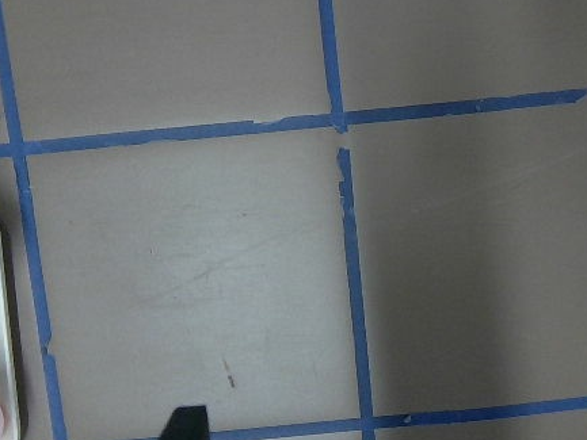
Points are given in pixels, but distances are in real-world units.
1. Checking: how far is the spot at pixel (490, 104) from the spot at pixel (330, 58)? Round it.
About 12 cm.
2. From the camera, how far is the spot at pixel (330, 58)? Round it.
Its depth is about 46 cm.
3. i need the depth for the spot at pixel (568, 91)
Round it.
The spot at pixel (568, 91) sits about 45 cm away.
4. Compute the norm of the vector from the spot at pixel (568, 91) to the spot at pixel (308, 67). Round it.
It comes to 19 cm.
